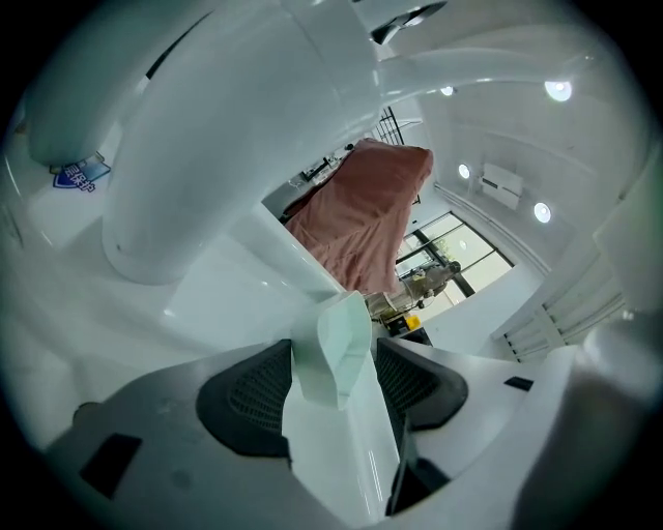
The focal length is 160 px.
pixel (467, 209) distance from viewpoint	450.9 centimetres
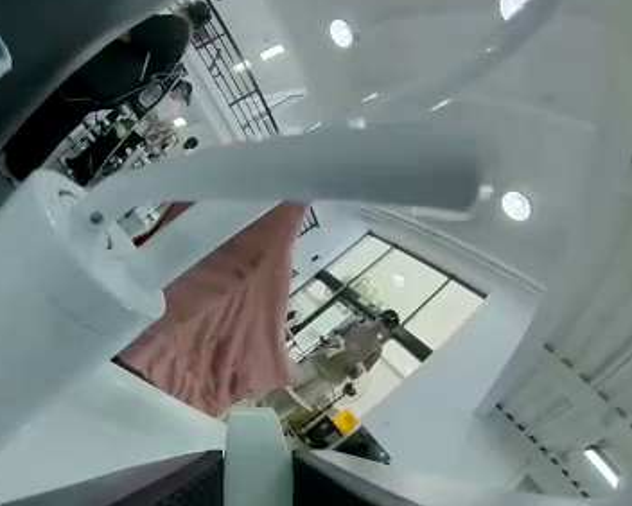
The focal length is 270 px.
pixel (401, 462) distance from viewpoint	322.8 centimetres
